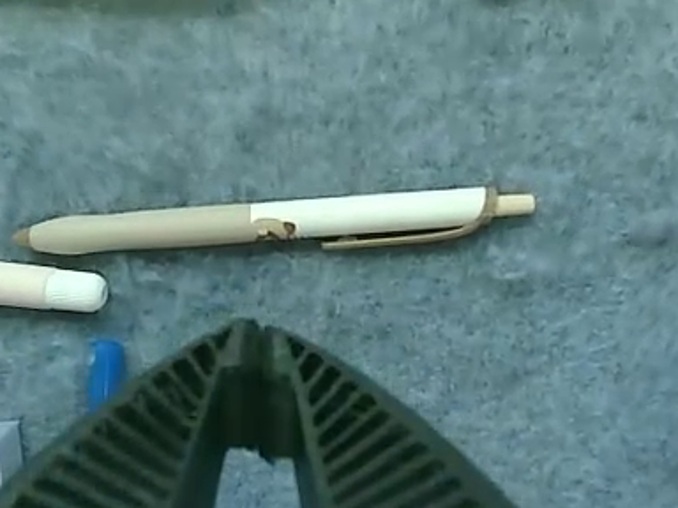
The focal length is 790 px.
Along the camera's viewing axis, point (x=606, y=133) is 0.221 m out.
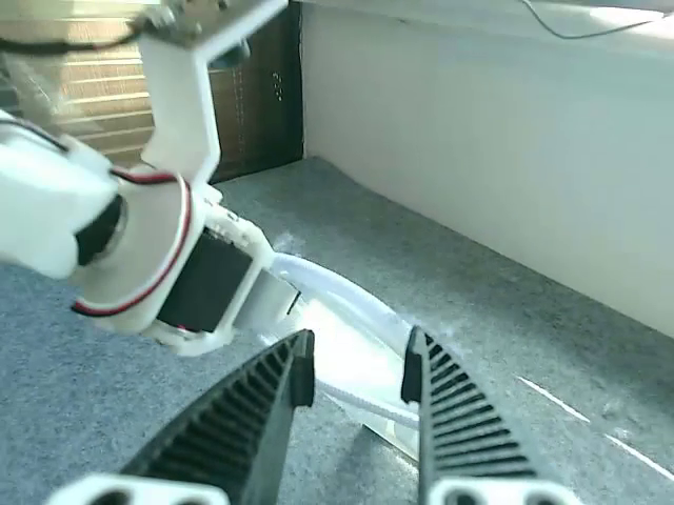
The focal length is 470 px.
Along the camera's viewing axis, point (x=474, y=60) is 0.521 m out.
